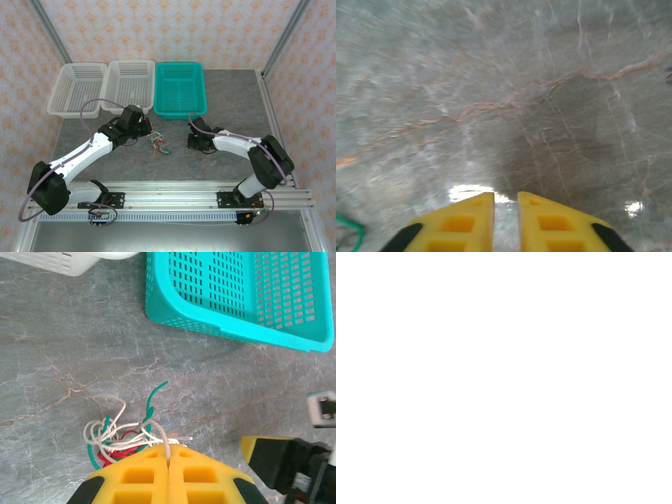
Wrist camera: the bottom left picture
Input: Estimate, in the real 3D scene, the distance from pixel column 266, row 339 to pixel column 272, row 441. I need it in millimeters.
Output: 120 millimeters or so.
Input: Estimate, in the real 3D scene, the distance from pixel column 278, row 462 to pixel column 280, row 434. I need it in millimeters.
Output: 152 millimeters or so.
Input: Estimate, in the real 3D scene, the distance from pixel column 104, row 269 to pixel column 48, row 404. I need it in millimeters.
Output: 163 millimeters or so.
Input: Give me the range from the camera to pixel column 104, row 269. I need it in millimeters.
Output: 240 millimeters from the camera.
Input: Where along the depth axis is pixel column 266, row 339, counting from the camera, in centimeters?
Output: Its depth is about 20.2 centimeters.
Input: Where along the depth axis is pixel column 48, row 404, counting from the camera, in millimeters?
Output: It's 198 millimeters away.
